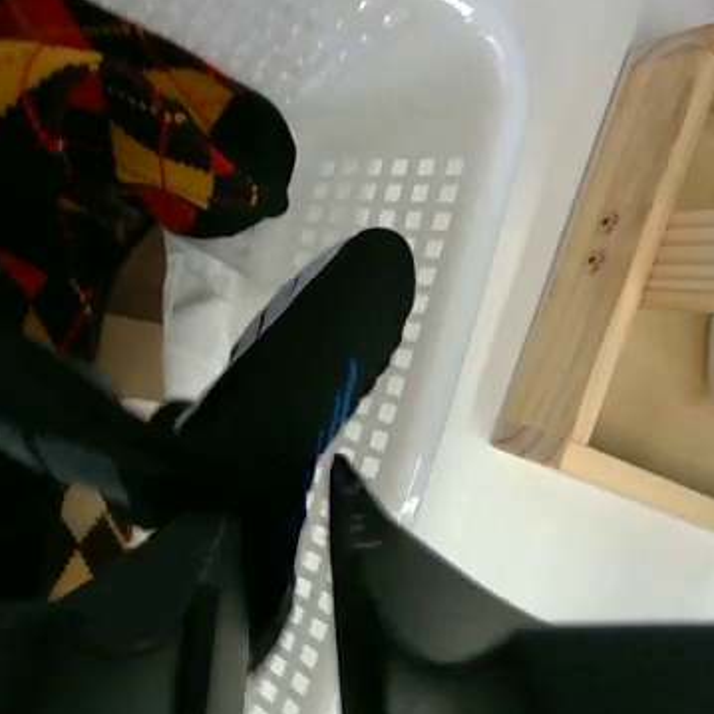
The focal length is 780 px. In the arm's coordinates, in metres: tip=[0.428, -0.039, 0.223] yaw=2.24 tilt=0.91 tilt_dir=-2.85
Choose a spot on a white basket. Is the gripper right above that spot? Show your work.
White basket: at (386, 60)
Going straight down, the gripper lands at: (90, 401)
Gap right in the image: about 0.096 m
Gap up in the image: about 0.129 m
Image right, in the arm's axes = (cos(yaw), sin(yaw)) = (cos(2.24), sin(2.24)) = (-0.620, 0.784)
Image up, in the arm's axes = (-sin(yaw), cos(yaw)) = (-0.784, -0.620)
Move = gap right * image right + gap up * image up = 0.096 * (-0.620, 0.784) + 0.129 * (-0.784, -0.620) = (-0.161, -0.005) m
Target = tip + move = (0.428, -0.039) + (-0.161, -0.005) = (0.267, -0.044) m
Distance to move = sqrt((-0.161)^2 + (-0.005)^2) = 0.161 m
Lined up (within 0.02 m)? 0.161 >= 0.02, so no
